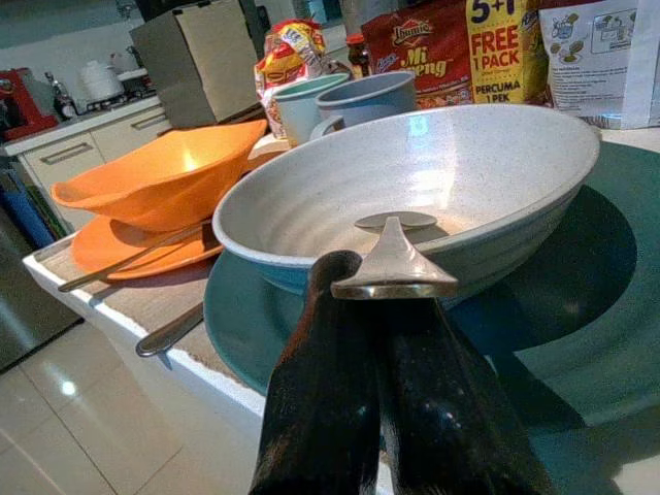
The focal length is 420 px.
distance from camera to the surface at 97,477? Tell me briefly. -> The camera is 42.9 inches from the surface at 97,477.
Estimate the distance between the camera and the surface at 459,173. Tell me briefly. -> Around 8.6 inches.
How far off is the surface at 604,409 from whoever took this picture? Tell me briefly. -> Roughly 4.1 inches.
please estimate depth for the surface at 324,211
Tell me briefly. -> 9.0 inches from the camera.
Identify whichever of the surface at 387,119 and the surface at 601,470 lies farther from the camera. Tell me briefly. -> The more distant is the surface at 387,119.
